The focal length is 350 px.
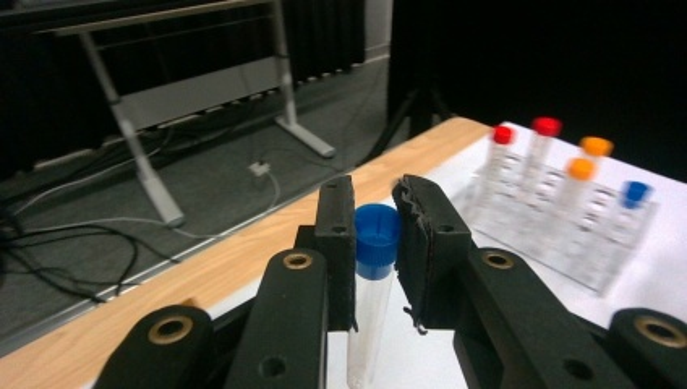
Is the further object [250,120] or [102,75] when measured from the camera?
[250,120]

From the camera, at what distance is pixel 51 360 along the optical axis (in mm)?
326

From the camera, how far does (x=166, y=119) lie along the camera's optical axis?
153.3 cm

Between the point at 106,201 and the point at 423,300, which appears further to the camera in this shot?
the point at 106,201

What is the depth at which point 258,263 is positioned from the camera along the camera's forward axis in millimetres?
411

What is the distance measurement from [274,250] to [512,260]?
37.9cm

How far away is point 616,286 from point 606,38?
81.6 centimetres

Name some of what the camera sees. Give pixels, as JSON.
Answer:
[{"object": "clear tube", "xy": [376, 235]}]

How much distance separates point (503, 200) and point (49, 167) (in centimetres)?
210.4

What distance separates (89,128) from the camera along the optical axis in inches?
69.52

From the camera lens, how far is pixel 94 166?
1.702 meters

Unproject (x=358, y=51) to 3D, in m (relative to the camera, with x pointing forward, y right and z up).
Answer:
(2.567, 0.112, 1.053)

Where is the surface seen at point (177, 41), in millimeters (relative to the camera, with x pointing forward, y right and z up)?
(1647, -783, 725)

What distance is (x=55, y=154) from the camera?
1714 mm

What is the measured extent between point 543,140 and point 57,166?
2112mm

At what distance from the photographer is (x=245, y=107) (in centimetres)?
217.9

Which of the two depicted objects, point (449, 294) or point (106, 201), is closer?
point (449, 294)

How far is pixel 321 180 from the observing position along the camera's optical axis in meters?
1.544
